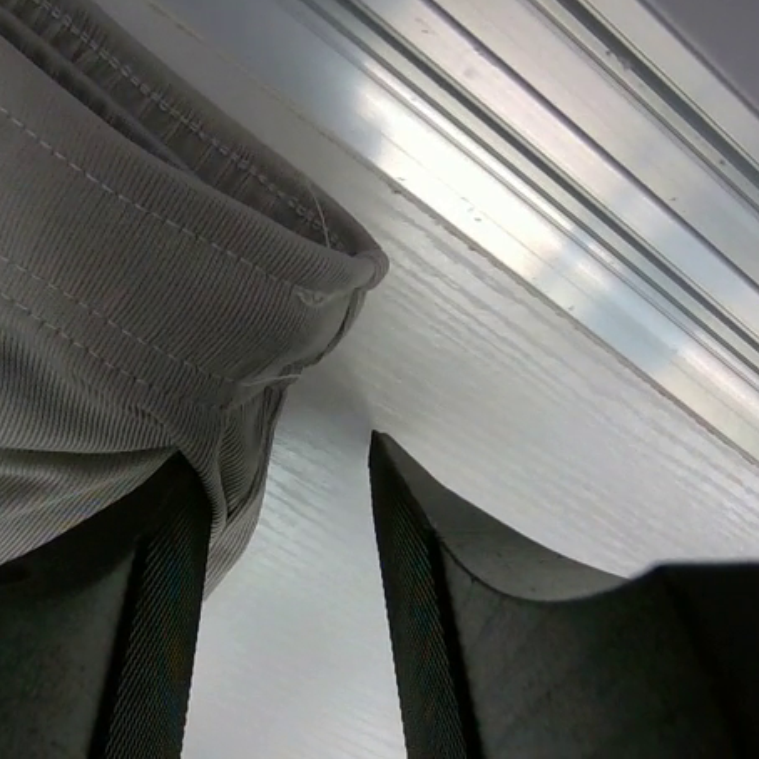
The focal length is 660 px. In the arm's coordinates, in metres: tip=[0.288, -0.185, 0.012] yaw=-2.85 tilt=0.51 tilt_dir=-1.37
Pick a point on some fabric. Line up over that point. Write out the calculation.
Fabric: pixel (45, 281)
Where the gripper would land: (288, 439)
Error right in the image: about -0.043 m
Error up in the image: about 0.044 m
Image right, in the arm's axes = (cos(yaw), sin(yaw)) = (cos(-2.85), sin(-2.85)) = (-0.958, -0.287)
Image up, in the arm's axes = (-sin(yaw), cos(yaw)) = (0.287, -0.958)
Move = error right * image right + error up * image up = -0.043 * (-0.958, -0.287) + 0.044 * (0.287, -0.958) = (0.054, -0.030) m
Goal = tip + move = (0.288, -0.185) + (0.054, -0.030) = (0.342, -0.215) m
Length of the move = sqrt(0.054^2 + (-0.030)^2) = 0.062 m
Lined up before moving (within 0.02 m)? 0.062 >= 0.02, so no
